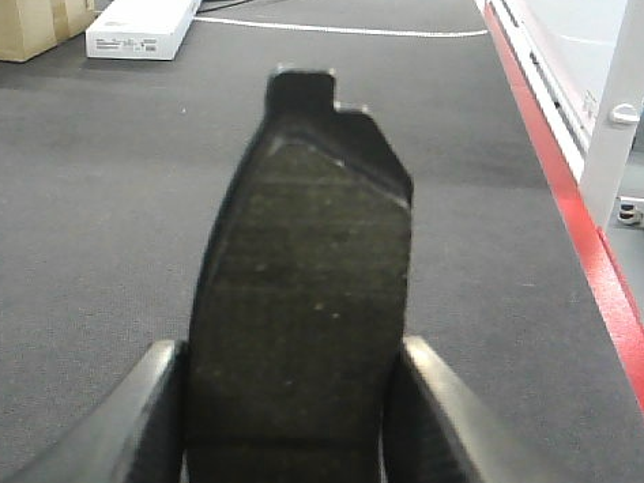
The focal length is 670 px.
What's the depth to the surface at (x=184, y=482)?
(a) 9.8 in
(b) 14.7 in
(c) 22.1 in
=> (b)
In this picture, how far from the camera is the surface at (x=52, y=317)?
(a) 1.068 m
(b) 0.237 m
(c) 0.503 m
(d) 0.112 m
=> (c)
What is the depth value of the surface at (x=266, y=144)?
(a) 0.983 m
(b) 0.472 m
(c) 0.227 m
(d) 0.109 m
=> (d)
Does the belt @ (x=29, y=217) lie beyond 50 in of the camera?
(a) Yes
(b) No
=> (b)
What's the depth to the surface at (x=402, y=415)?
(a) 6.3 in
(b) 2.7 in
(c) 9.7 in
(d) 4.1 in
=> (d)
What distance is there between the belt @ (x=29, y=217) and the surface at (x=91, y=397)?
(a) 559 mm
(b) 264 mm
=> (b)
